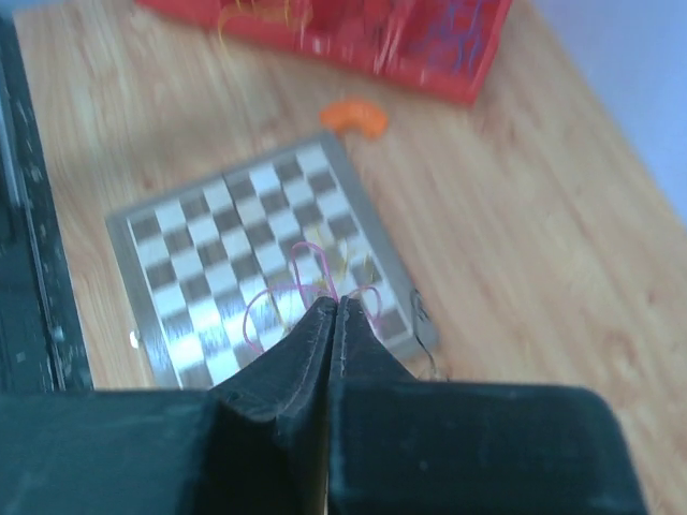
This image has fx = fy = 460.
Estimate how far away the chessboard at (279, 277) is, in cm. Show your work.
Actual size ≈ 29.0 cm
Endpoints: (138, 333), (387, 236)
Size in pixels = √((387 − 138)² + (333 − 236)²) = 267 px
Distance = focal length × actual size / size in pixels = 460 × 29.0 / 267 = 50.0 cm
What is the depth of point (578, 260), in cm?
54.0
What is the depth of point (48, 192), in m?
0.572
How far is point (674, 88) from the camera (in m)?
0.501
